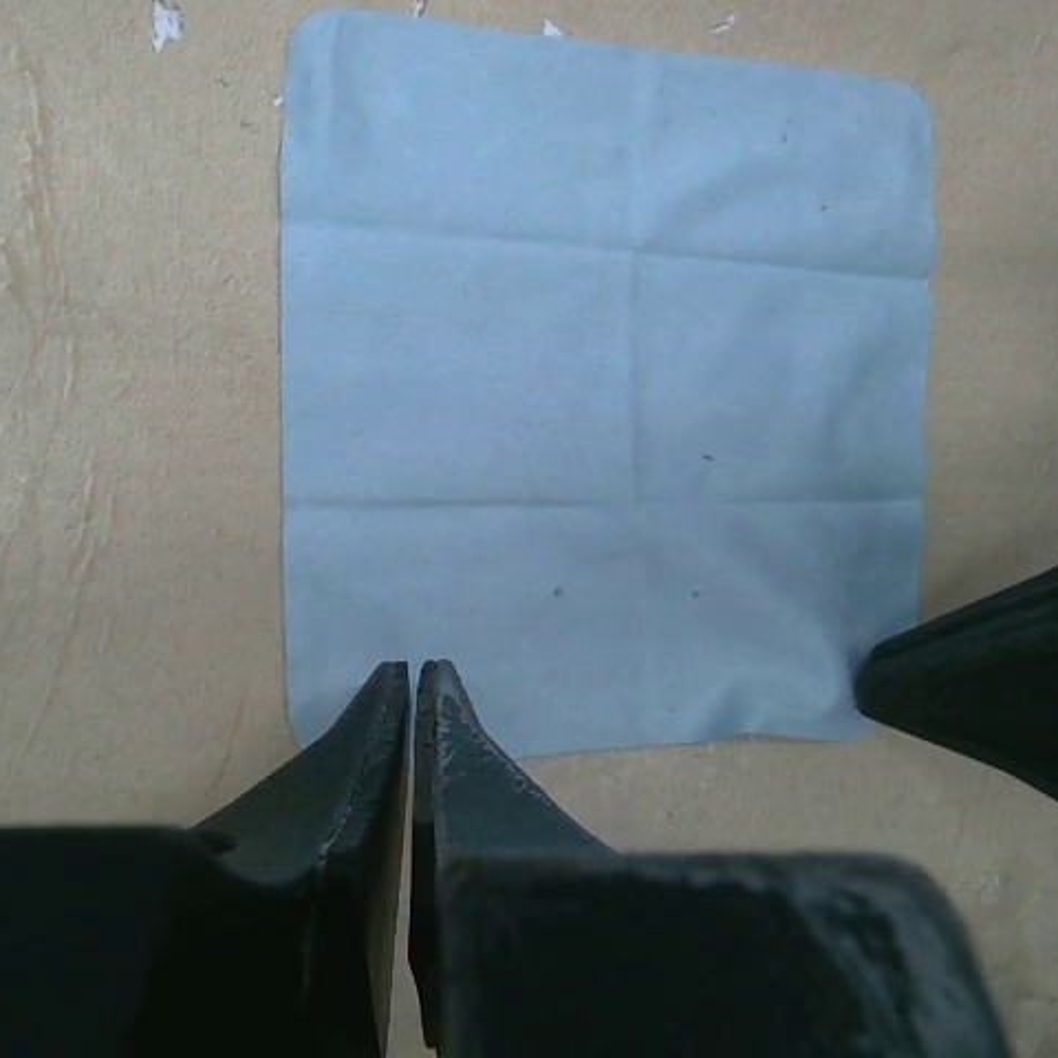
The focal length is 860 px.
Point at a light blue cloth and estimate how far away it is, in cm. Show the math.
Location: (607, 303)
Endpoints: (586, 748), (614, 48)
Span in pixels = √((614 − 586)² + (748 − 48)²) = 701 px
Physical span ≈ 13.8 cm
Distance = focal length × physical span / span in pixels = 860 × 13.8 / 701 = 16.9 cm
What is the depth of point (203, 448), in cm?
15.4
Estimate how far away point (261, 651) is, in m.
0.16
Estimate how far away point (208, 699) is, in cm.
15.6
